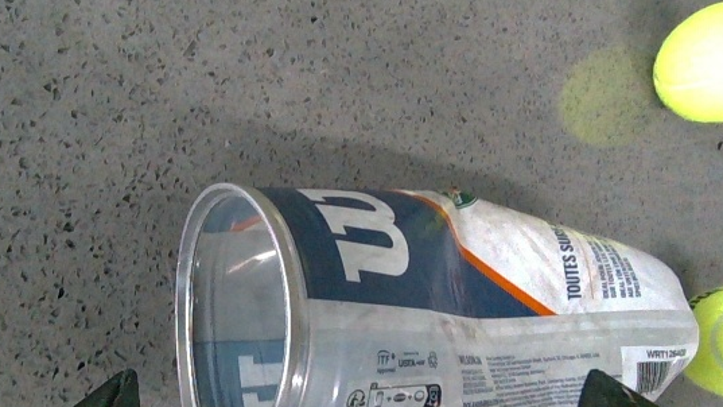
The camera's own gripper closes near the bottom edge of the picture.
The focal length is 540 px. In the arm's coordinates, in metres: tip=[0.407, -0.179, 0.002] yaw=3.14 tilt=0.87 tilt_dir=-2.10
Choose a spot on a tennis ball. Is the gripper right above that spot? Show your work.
Tennis ball: pixel (711, 369)
Spot straight below the gripper: (295, 391)
Gap right in the image ≈ 0.317 m
Gap up in the image ≈ 0.017 m
Image right, in the arm's axes = (cos(yaw), sin(yaw)) = (cos(3.14), sin(3.14)) = (-1.000, 0.002)
Image up, in the arm's axes = (-sin(yaw), cos(yaw)) = (-0.002, -1.000)
Move = gap right × image right + gap up × image up = 0.317 × (-1.000, 0.002) + 0.017 × (-0.002, -1.000) = (-0.317, -0.016) m
Goal = tip + move = (0.407, -0.179) + (-0.317, -0.016) = (0.090, -0.195) m
Length of the move = √((-0.317)² + (-0.016)²) = 0.317 m
Lined up (within 0.02 m)? 0.317 ≥ 0.02, so no
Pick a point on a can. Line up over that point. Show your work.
Can: pixel (366, 332)
Spot straight below the gripper: (295, 391)
Gap right in the image ≈ 0.018 m
Gap up in the image ≈ 0.014 m
Image right, in the arm's axes = (cos(yaw), sin(yaw)) = (cos(3.14), sin(3.14)) = (-1.000, 0.002)
Image up, in the arm's axes = (-sin(yaw), cos(yaw)) = (-0.002, -1.000)
Move = gap right × image right + gap up × image up = 0.018 × (-1.000, 0.002) + 0.014 × (-0.002, -1.000) = (-0.018, -0.014) m
Goal = tip + move = (0.407, -0.179) + (-0.018, -0.014) = (0.389, -0.193) m
Length of the move = √((-0.018)² + (-0.014)²) = 0.023 m
Lined up to begin with (within 0.02 m)? 0.023 ≥ 0.02, so no
